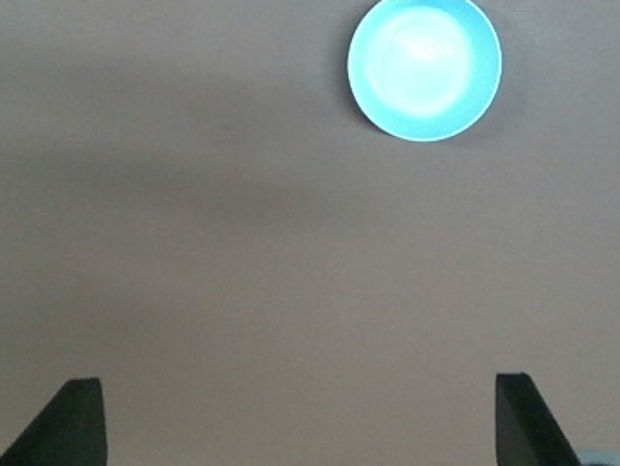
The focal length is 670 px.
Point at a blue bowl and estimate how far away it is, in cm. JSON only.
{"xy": [425, 62], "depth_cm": 55.3}
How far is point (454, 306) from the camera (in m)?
0.59
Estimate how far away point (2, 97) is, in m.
0.56
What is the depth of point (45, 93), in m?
0.56
